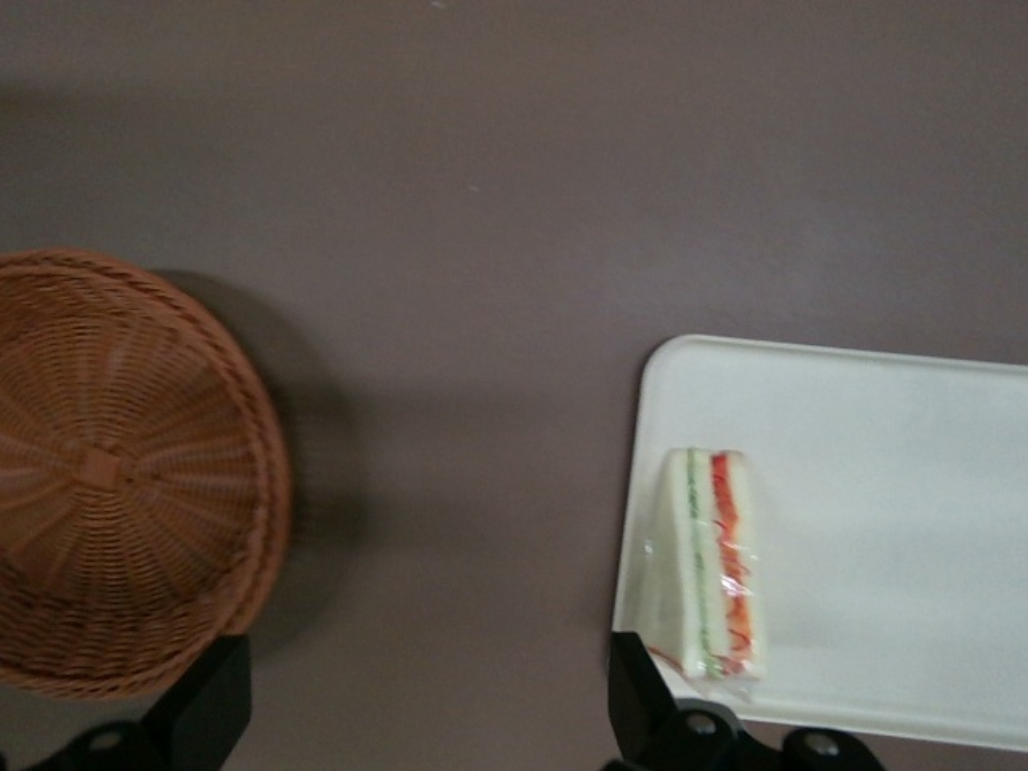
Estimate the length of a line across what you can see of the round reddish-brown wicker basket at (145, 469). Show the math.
Real span ≈ 27.1 cm
Edge pixels: (145, 272), (145, 691)
Span in the image = 691 - 272 = 419 px
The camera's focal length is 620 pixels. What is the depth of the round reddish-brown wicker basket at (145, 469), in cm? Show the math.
Distance from the camera = focal length · real span / span in the image = 620 · 27.1 / 419 = 40.1 cm
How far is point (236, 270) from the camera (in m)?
0.428
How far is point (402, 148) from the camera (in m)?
0.415
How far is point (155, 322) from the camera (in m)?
0.416
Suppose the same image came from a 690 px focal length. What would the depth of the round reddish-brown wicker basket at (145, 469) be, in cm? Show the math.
Distance from the camera = focal length · real span / span in the image = 690 · 27.1 / 419 = 44.6 cm
